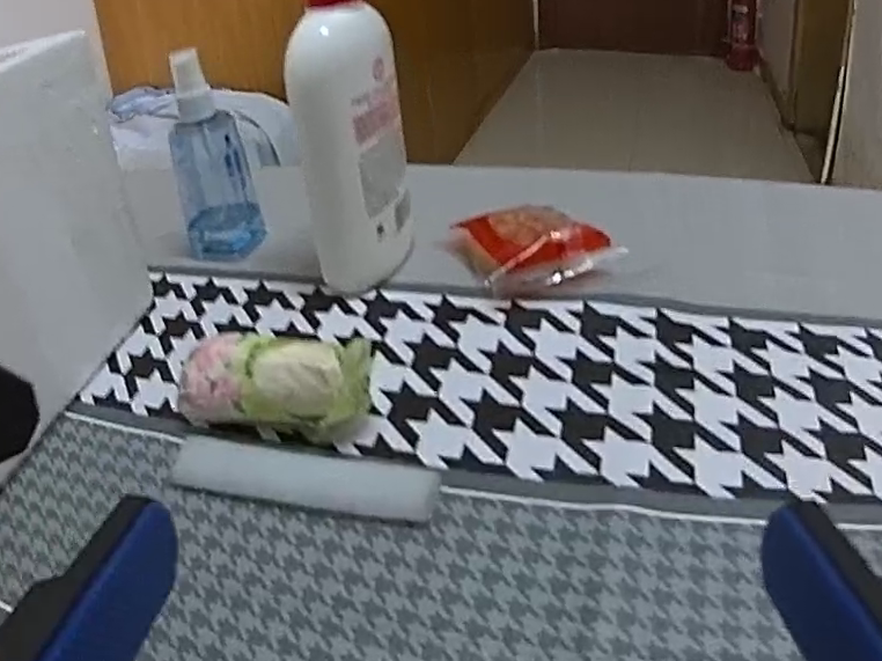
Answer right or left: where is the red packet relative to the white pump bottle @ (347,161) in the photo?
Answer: Right
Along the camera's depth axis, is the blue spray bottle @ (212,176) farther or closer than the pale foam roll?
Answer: Farther
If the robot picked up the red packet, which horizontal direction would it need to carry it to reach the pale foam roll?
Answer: Left
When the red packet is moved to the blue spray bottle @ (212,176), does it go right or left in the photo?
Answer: Left
